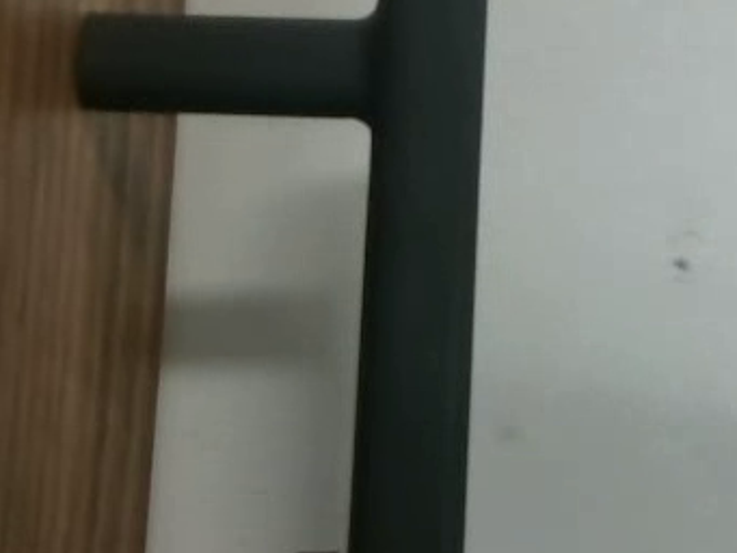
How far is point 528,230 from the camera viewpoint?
24.3 centimetres

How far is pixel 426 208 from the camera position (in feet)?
0.494

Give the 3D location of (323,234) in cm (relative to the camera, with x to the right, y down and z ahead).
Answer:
(-0.9, -0.8, 24.7)

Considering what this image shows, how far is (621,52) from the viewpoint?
24.9 centimetres

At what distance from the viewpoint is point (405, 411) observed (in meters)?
0.146

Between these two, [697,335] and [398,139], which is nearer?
[398,139]

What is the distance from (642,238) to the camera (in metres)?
0.241

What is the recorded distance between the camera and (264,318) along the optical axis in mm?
245

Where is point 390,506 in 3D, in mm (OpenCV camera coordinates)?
(2, 26, 144)

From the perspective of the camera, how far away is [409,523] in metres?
0.144

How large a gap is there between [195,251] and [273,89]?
86 millimetres

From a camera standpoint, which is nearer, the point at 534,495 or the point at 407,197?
the point at 407,197

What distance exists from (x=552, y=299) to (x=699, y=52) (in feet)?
0.178

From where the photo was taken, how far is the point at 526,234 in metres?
0.243

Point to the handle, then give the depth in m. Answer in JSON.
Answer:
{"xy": [411, 271], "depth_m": 0.149}

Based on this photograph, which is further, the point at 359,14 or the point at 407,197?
the point at 359,14

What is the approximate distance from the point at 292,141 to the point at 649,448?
0.290 ft

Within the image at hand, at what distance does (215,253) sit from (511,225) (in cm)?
5.6
